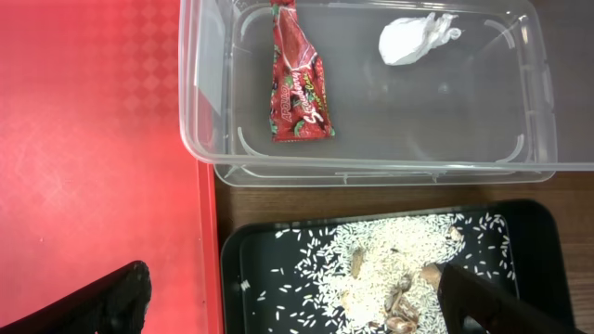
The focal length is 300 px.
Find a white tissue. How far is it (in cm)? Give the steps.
Pixel: (414, 37)
Endpoints: (414, 18), (423, 55)
Size in the image = sqrt((423 - 414)^2 + (55 - 18)^2) = 38 px
True size: about 3.3 cm
Depth = focal length * true size / size in the image = 300 * 3.3 / 38 = 26.1 cm
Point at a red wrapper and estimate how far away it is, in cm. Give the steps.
Pixel: (297, 83)
Endpoints: (273, 72), (322, 66)
Size in the image = sqrt((322 - 273)^2 + (72 - 66)^2) = 49 px
True size: about 4.6 cm
Depth = focal length * true size / size in the image = 300 * 4.6 / 49 = 28.2 cm
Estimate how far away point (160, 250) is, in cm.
25.5
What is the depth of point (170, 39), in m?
0.280
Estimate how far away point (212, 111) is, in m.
0.210
